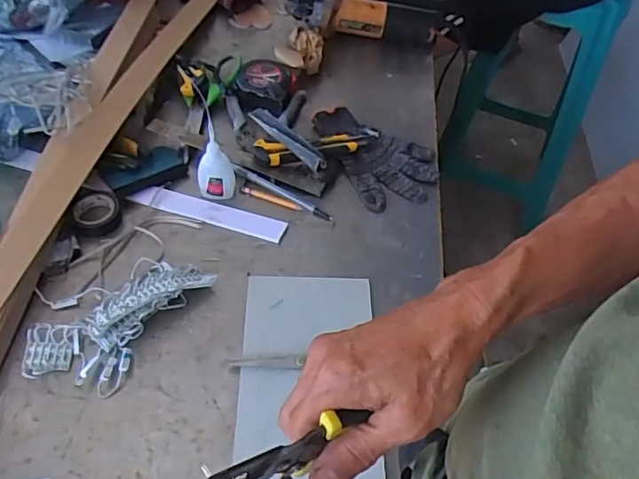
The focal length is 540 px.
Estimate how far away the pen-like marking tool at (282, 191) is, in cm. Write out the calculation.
Opposite edges: (232, 166), (333, 220)
True span parallel to the image plane ≈ 14.8 cm
Apparent span = √((333 - 232)² + (220 - 166)²) = 115 px
Depth = focal length × true span / apparent span = 540 × 14.8 / 115 = 69.5 cm
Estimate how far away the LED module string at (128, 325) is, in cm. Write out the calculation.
Opposite edges: (25, 378), (200, 270)
True span parallel to the image plane ≈ 21.2 cm
Apparent span = √((200 - 25)² + (378 - 270)²) = 206 px
Depth = focal length × true span / apparent span = 540 × 21.2 / 206 = 55.6 cm
